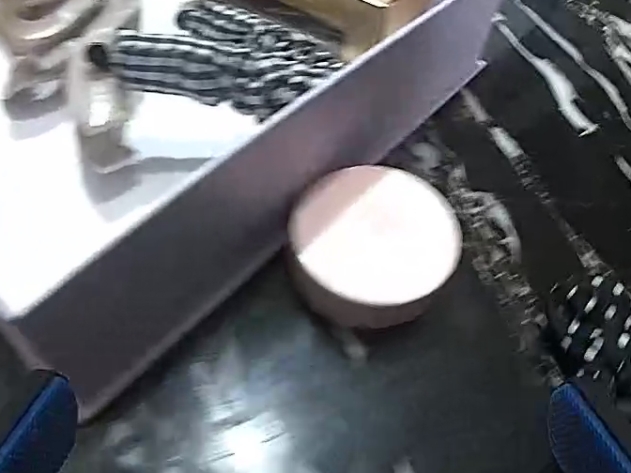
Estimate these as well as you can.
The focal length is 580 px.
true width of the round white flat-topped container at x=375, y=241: 2.0 in
